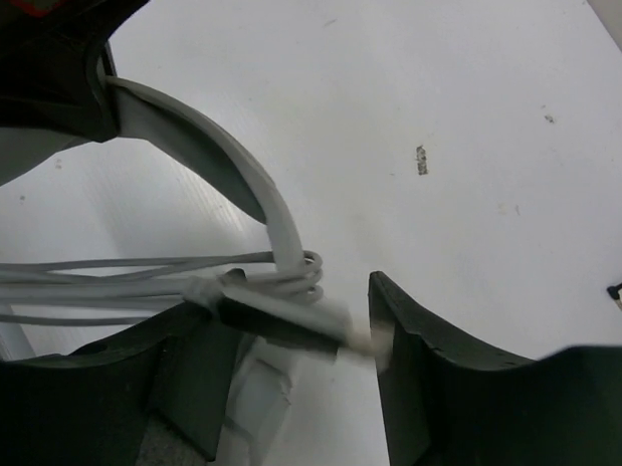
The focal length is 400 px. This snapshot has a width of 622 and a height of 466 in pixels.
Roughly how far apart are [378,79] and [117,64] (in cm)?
25.7

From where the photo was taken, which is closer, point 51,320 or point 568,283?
point 51,320

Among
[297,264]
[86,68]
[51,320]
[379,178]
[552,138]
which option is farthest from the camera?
[552,138]

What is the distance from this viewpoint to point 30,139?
6.69 inches

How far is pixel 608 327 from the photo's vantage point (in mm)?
401

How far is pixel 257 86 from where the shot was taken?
38.8cm

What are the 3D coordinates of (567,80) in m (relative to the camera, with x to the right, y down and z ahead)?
(0.300, -0.178, 0.447)

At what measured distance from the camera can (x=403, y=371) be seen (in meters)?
0.09

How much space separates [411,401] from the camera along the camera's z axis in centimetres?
8.4

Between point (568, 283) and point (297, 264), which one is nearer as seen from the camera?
point (297, 264)

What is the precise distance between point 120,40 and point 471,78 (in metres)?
0.36

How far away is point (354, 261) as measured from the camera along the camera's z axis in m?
0.37

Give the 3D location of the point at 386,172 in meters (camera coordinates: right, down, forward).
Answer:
(0.076, -0.061, 0.394)

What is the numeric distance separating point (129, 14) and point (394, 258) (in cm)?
31.8

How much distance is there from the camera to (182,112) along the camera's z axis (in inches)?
6.21

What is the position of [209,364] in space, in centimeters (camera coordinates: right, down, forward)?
(-2.7, 3.5, 10.6)

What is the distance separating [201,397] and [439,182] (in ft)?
1.16

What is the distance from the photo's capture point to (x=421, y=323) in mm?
92

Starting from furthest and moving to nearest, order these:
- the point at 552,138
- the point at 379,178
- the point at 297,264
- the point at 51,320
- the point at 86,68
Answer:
1. the point at 552,138
2. the point at 379,178
3. the point at 51,320
4. the point at 297,264
5. the point at 86,68

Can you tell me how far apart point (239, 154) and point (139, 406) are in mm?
108

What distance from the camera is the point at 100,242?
1.129 ft

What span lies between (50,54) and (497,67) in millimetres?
447

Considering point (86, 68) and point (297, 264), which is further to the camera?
point (297, 264)
